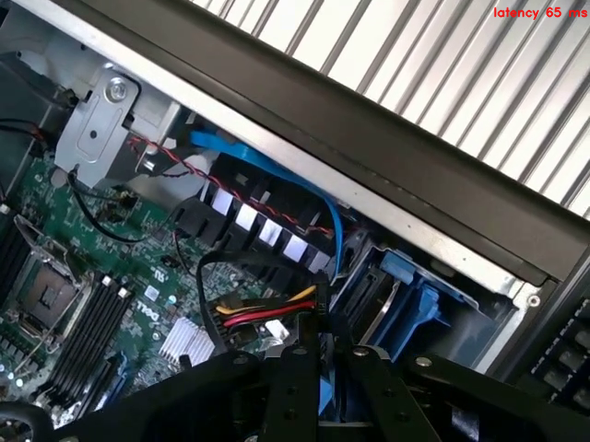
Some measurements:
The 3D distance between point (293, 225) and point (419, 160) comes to 10.0 cm.
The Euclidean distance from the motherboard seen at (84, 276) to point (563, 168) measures 46.3 cm.
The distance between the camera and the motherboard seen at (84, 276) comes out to 36.8 cm.
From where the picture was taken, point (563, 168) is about 31.0 cm away.
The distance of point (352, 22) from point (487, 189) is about 25.4 cm.
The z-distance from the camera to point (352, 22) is 34.0 cm.
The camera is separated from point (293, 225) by 24.0 cm.
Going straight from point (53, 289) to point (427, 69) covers 43.1 cm.
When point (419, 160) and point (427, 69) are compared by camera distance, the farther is point (427, 69).
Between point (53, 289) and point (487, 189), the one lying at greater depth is point (53, 289).
